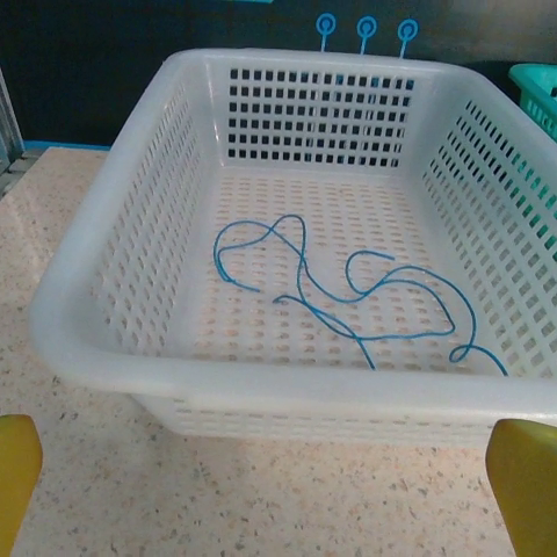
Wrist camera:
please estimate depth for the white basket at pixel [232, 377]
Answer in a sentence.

From the lens, the white basket at pixel [232, 377] is about 142 millimeters away.

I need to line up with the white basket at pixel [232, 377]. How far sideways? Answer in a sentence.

The left-right offset of the white basket at pixel [232, 377] with respect to the end effector is 9 millimeters left.

